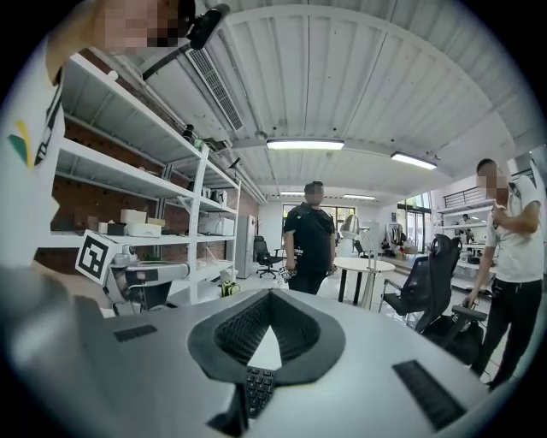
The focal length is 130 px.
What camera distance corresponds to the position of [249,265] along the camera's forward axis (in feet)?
10.554

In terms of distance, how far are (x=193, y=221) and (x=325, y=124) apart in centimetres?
239.9

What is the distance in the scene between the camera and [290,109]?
155.0 centimetres

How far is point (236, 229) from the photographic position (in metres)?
2.132

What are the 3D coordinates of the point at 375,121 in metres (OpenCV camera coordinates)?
(1.651, -1.662, 1.399)

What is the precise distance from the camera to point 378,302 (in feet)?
5.505

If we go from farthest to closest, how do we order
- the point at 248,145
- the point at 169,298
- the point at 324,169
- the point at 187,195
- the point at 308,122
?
the point at 324,169 → the point at 248,145 → the point at 308,122 → the point at 169,298 → the point at 187,195

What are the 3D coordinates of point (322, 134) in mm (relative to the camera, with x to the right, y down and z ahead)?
(927, -1674, 1998)

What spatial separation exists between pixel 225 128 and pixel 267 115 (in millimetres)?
701

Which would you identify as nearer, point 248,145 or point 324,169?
point 248,145

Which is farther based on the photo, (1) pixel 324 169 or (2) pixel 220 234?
(1) pixel 324 169

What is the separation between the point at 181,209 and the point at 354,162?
3.690 meters

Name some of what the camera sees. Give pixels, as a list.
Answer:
- keys (260,387)

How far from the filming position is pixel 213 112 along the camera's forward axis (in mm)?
1280

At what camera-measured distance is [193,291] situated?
3.662 feet

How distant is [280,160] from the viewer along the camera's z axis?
3018mm

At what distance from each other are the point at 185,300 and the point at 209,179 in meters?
1.696

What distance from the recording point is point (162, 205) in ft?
4.229
